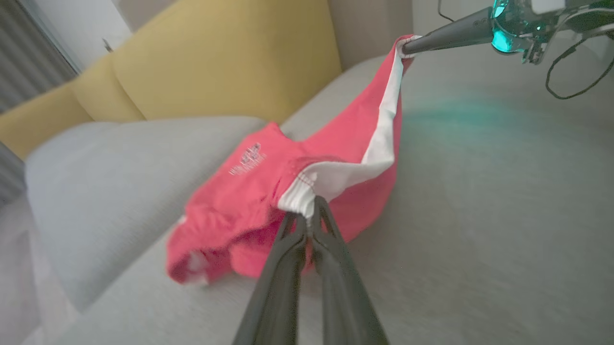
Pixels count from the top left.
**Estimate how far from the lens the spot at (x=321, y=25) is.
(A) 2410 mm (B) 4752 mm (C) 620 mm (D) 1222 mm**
(C)

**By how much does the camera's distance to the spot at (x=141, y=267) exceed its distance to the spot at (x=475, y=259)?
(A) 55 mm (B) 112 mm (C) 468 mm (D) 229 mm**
(B)

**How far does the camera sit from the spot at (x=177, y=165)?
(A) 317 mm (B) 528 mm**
(B)

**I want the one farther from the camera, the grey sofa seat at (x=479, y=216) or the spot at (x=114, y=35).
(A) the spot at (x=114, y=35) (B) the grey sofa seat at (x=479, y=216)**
(A)

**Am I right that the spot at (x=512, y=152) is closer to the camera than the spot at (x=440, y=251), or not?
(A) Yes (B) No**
(B)

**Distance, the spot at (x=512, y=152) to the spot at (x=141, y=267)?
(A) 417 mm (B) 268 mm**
(A)

